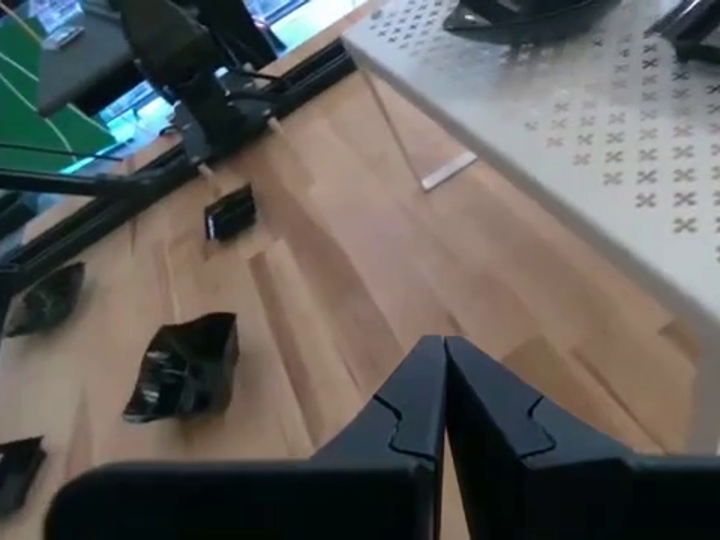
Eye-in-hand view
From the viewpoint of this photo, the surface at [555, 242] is 0.347m away.
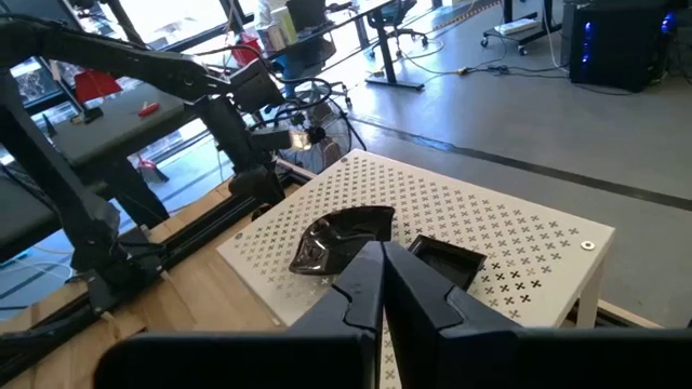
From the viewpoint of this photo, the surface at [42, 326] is 0.590m away.
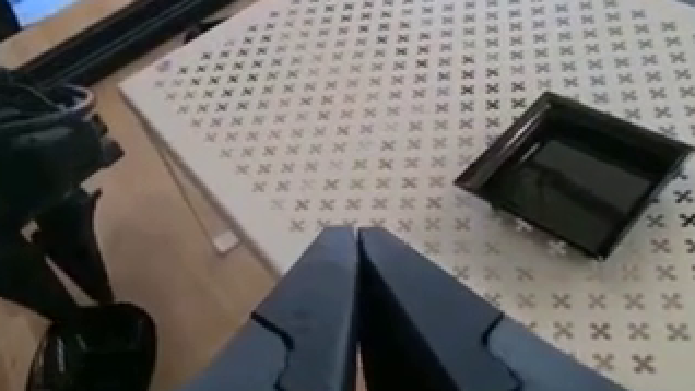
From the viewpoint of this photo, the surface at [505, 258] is 0.266m away.
